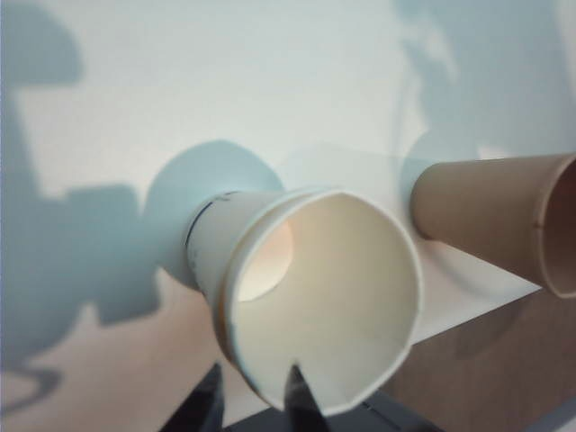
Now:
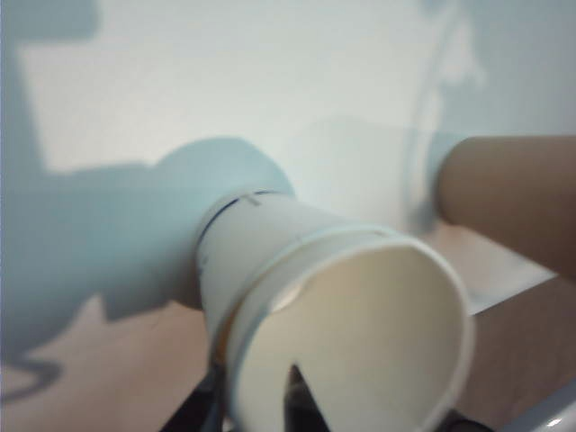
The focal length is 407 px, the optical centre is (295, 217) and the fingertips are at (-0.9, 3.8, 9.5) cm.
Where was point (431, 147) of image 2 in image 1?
[403, 171]
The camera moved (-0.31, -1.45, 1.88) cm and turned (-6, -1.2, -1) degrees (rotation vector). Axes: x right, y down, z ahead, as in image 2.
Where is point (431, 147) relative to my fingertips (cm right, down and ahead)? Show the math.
Match in image 1: (403, 171)
Lens distortion: small
Without the rotation = (403, 171) rotated by (6, 1.2, 1) degrees = (415, 129)
Disparity in y = 129 - 147 = -18 px
Pixels from centre = 129 - 217 = -88 px
Depth = (focal length * move down - pixels from centre * move ahead) / disparity = (407 * (-1.45) - (-88) * 1.88) / (-18) = (-590.15 - (-165.44)) / (-18) = -424.71 / (-18) = 23.6 cm
Right of the camera = (x - centre x) * depth / focal length = (431 - 295) * 23.6 / 407 = 7.9 cm
Down from the camera = (y - centre y) * depth / focal length = (147 - 217) * 23.6 / 407 = -4.1 cm
Offset = (right, down, depth) - fingertips = (7.9, -4.1, 23.6) - (-0.9, 3.8, 9.5) = (8.8, -7.9, 14.1) cm
Would closing now pinch that exact spot? no
